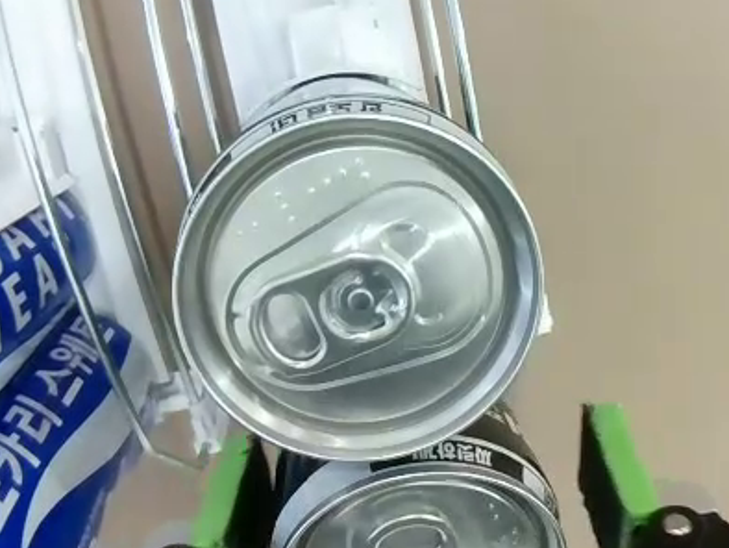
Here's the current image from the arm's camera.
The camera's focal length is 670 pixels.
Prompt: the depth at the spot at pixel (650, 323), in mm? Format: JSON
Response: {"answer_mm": 263}

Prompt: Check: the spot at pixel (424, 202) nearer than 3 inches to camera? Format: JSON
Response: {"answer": false}

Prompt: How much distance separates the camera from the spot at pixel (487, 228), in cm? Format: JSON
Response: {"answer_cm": 10.4}

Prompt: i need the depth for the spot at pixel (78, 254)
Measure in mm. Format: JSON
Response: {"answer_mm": 213}

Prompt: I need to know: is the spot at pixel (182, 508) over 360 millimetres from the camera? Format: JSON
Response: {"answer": false}

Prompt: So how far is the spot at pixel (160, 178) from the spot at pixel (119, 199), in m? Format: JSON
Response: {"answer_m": 0.017}

